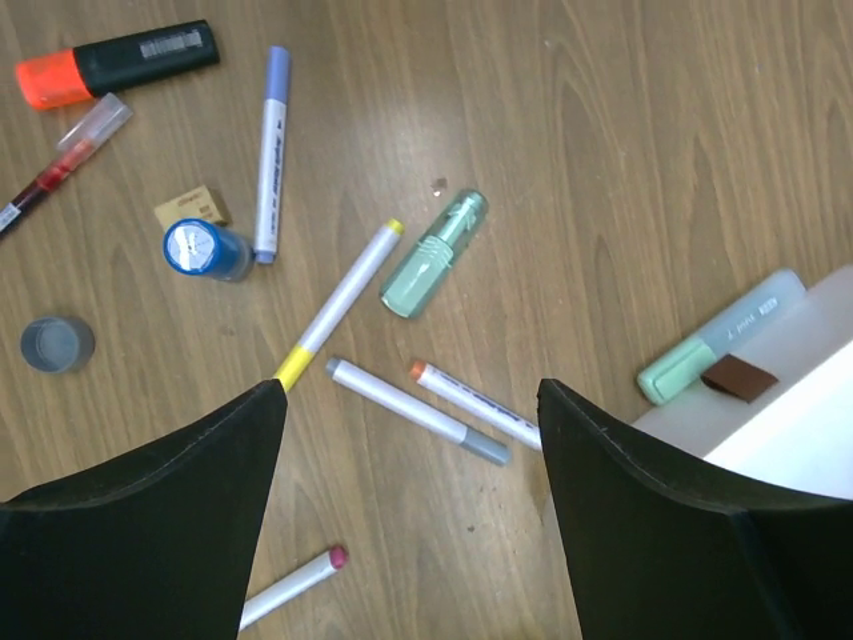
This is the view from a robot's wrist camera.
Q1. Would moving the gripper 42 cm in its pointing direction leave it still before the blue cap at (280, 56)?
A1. No

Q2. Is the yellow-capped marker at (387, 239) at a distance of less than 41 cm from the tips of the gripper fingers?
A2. Yes

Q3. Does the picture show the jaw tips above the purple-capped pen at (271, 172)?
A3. No

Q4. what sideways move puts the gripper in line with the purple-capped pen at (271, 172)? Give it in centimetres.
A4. Left 8.4 cm

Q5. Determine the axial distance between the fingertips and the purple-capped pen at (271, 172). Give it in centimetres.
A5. ~17.8 cm

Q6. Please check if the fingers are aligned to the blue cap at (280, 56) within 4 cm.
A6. No

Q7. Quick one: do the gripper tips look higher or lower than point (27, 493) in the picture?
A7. Higher

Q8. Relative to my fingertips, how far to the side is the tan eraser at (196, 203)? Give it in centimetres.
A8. Left 12.5 cm

